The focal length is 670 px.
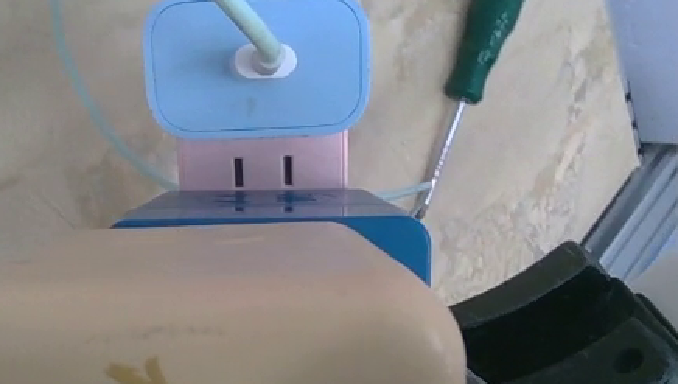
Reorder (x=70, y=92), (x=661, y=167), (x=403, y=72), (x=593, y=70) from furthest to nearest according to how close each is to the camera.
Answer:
(x=661, y=167)
(x=593, y=70)
(x=403, y=72)
(x=70, y=92)

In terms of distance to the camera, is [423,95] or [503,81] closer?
[423,95]

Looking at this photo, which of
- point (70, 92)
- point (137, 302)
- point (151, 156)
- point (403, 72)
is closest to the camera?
point (137, 302)

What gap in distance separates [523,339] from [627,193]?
0.422m

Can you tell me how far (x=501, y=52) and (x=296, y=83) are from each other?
0.291m

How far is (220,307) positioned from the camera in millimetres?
63

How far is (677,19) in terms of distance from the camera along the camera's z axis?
1.809 feet

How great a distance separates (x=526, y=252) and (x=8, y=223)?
36.0cm

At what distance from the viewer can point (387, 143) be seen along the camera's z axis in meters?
0.379

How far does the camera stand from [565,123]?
0.499 metres

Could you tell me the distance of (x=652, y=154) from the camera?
631 mm

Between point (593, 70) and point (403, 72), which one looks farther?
point (593, 70)

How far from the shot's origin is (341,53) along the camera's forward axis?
0.450 ft

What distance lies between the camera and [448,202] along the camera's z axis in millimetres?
422

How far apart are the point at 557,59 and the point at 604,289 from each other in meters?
0.300

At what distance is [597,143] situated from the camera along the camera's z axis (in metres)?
0.536

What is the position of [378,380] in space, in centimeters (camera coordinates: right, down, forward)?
(0.4, 1.8, 6.2)

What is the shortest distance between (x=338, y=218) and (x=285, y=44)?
36mm

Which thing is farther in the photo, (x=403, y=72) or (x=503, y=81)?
(x=503, y=81)

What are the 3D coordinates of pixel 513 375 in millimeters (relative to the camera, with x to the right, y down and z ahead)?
(56, 60, 217)

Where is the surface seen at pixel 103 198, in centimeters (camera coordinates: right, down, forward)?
(-9.8, 0.3, 27.0)

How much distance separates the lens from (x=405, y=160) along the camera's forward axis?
15.36 inches
